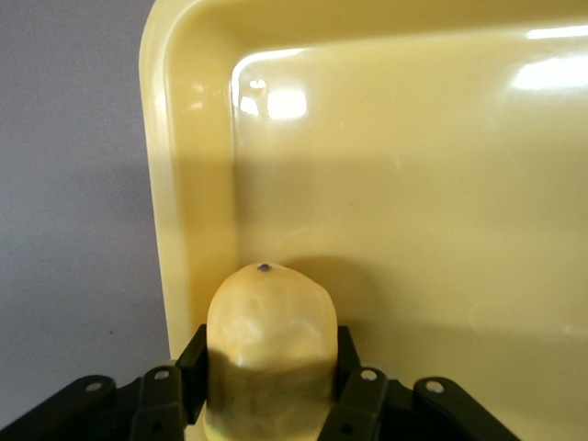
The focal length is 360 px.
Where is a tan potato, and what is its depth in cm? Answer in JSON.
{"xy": [272, 317], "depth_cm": 11.9}
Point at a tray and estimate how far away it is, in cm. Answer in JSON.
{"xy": [387, 149], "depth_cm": 15.1}
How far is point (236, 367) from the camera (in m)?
0.118
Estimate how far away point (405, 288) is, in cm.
16.2
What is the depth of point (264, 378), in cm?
11.7
